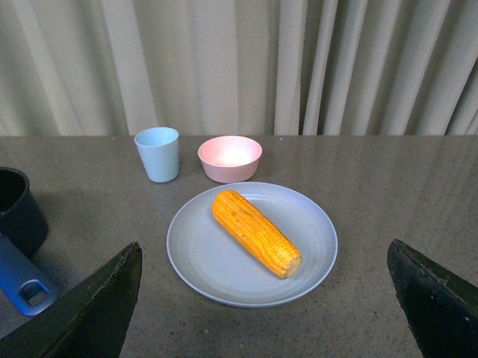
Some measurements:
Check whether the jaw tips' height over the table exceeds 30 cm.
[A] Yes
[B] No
B
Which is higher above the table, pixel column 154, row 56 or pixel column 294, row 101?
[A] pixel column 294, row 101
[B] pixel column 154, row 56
B
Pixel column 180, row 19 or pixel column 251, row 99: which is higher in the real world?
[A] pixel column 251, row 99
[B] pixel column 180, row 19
B
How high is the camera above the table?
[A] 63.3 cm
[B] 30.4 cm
B
